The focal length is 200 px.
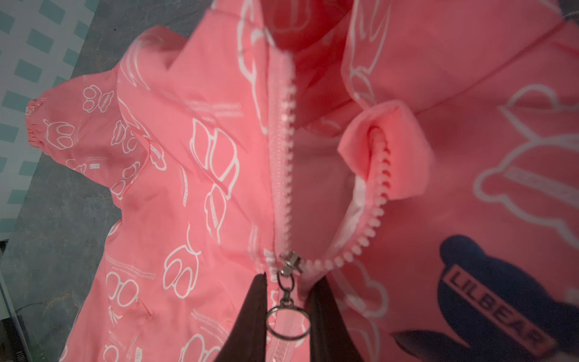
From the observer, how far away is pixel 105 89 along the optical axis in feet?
0.988

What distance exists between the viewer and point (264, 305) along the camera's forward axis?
76 mm

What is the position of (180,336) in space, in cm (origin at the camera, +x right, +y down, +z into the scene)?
(-8.7, 12.2, 16.7)

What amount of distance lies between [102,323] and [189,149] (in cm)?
21.7

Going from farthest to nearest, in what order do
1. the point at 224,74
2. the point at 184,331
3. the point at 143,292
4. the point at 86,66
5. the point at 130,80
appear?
the point at 86,66
the point at 143,292
the point at 184,331
the point at 130,80
the point at 224,74

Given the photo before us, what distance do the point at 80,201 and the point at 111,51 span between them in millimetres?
234

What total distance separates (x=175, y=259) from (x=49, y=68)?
53.6cm

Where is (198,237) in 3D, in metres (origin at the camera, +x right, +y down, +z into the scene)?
(-0.076, 0.049, 0.178)

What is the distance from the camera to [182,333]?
167mm

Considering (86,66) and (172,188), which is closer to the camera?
(172,188)

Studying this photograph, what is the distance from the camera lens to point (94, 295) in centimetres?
21.6

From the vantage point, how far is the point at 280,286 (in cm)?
8.8

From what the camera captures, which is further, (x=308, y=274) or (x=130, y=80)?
(x=130, y=80)

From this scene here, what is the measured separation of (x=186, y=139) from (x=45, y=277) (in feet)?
1.259

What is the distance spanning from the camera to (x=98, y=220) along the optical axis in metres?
0.266

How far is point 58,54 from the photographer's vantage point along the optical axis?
1.399 feet

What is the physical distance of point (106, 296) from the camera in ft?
0.684
